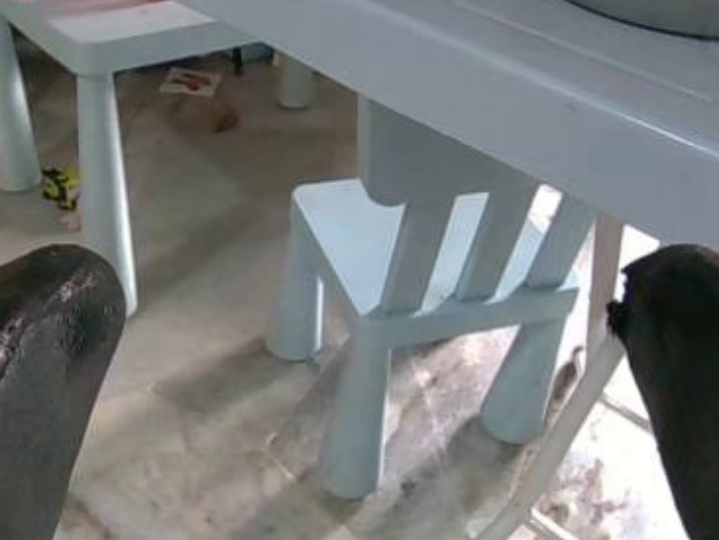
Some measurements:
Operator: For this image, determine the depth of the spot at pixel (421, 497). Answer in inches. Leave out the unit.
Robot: 41
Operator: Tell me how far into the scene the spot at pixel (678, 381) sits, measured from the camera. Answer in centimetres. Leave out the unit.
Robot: 9
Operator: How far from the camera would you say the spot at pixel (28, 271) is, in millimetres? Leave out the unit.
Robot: 83
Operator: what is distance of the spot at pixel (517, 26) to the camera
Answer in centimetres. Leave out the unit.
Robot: 34
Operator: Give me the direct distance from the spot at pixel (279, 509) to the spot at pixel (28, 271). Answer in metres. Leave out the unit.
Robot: 0.98
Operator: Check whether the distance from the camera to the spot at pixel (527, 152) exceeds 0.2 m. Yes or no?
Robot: Yes
